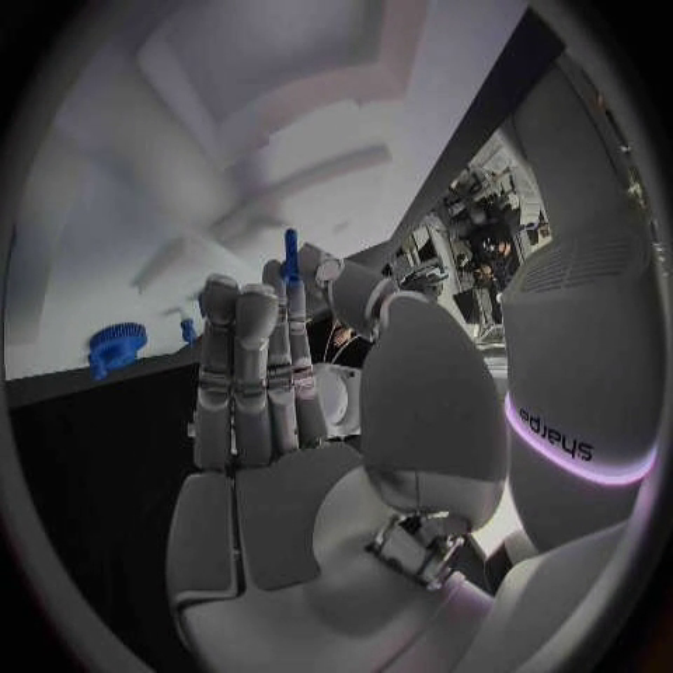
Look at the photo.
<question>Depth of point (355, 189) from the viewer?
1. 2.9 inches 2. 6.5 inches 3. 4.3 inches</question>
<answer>3</answer>
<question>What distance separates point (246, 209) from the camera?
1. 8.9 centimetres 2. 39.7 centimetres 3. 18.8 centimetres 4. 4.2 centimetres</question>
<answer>1</answer>
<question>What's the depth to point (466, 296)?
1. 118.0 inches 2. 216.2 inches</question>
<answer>1</answer>
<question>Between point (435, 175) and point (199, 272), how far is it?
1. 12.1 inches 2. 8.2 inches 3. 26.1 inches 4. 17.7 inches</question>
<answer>2</answer>
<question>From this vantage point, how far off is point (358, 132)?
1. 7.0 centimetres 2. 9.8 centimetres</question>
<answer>1</answer>
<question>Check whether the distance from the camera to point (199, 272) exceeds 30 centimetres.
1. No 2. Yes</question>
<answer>1</answer>
